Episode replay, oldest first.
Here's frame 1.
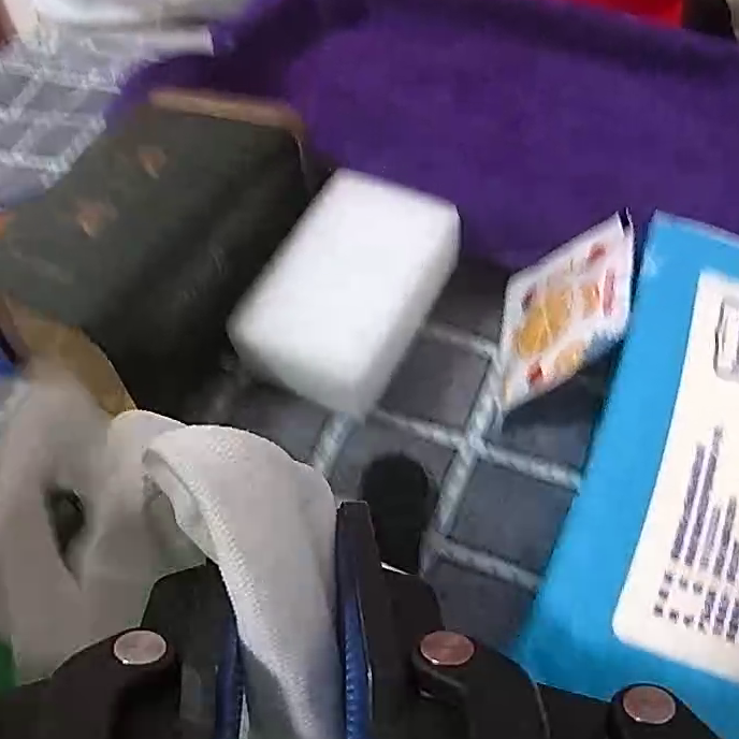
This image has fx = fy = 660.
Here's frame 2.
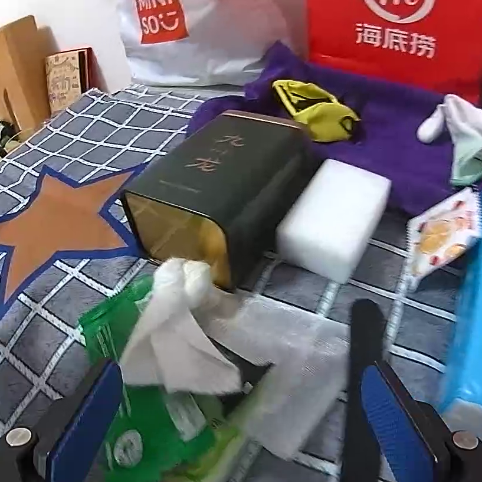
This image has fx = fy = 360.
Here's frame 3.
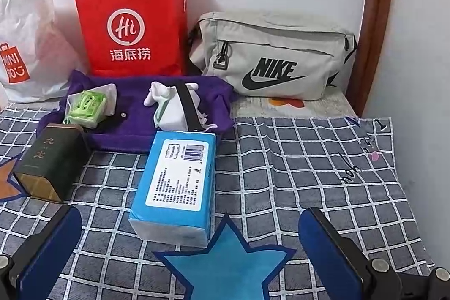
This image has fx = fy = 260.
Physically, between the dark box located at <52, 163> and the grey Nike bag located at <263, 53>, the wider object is the grey Nike bag.
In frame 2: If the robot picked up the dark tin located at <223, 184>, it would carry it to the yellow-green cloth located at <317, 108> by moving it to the right in the frame.
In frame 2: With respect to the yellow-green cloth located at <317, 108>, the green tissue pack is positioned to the left in the frame.
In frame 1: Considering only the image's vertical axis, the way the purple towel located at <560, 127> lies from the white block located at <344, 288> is up.
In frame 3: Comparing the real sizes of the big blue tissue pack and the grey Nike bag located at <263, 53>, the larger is the grey Nike bag.
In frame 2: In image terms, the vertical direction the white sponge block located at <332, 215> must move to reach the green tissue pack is down.
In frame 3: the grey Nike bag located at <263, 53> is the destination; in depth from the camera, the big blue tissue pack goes farther
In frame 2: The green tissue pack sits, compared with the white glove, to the left in the photo.
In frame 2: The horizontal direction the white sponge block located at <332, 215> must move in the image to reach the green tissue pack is left.
